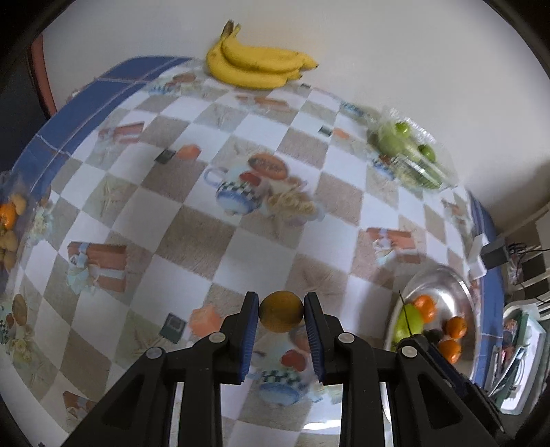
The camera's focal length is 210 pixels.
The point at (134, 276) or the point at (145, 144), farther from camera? The point at (145, 144)
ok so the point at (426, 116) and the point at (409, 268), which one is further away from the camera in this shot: The point at (426, 116)
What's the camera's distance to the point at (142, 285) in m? About 0.171 meters
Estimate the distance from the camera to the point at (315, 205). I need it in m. About 0.249 meters
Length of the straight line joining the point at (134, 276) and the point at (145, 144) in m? About 0.183 meters
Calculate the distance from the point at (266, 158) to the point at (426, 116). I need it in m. About 0.400 meters
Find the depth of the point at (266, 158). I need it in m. About 0.259 meters
